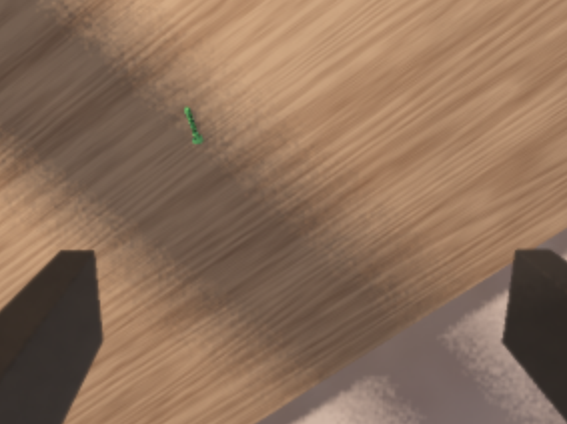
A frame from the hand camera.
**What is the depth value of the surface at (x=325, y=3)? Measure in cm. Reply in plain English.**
The surface at (x=325, y=3) appears at a camera distance of 31.7 cm.

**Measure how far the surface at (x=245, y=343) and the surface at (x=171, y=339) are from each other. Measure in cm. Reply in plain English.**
As the crow flies, the surface at (x=245, y=343) to the surface at (x=171, y=339) is 6.8 cm.

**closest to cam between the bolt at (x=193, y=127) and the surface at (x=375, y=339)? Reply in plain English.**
Between the bolt at (x=193, y=127) and the surface at (x=375, y=339), the lens is nearest to the bolt at (x=193, y=127).

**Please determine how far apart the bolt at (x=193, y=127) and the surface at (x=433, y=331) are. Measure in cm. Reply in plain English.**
The Euclidean distance from the bolt at (x=193, y=127) to the surface at (x=433, y=331) measures 53.1 cm.

